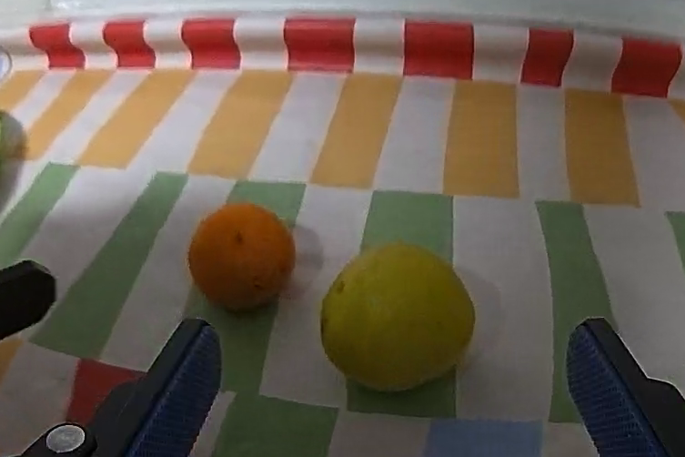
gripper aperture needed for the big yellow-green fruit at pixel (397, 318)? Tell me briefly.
Probably around 0.049 m.
